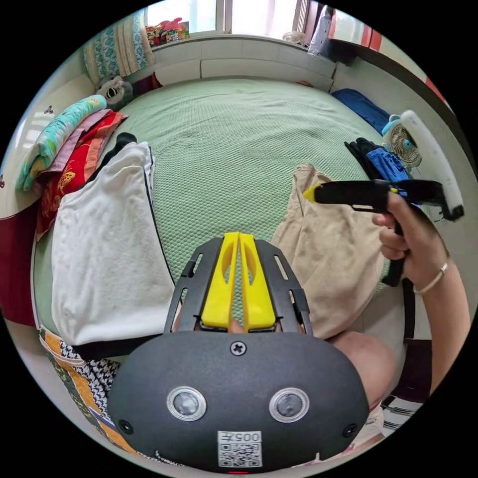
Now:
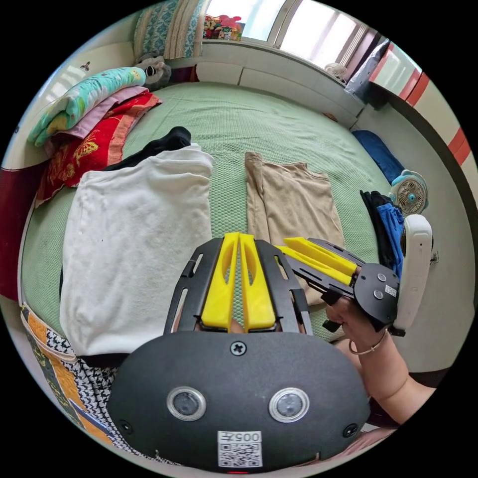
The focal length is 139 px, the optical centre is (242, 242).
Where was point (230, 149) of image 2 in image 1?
[186, 136]
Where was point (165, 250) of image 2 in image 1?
[117, 240]
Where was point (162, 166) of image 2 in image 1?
[110, 170]
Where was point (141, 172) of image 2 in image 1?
[98, 181]
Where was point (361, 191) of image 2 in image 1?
[346, 143]
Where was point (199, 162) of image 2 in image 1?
[130, 155]
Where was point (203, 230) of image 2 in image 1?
[140, 213]
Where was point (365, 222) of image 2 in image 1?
[356, 174]
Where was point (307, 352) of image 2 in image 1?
on the gripper
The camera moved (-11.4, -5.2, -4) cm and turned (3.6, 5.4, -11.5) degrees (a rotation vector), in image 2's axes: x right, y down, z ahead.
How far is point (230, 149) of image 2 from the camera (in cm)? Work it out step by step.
Same point in image 1: (186, 136)
Lens distortion: too large to triangulate
Estimated depth ≈ 42.4 cm
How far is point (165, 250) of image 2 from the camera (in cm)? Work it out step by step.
Same point in image 1: (117, 240)
Lens distortion: too large to triangulate
Estimated depth ≈ 21.5 cm
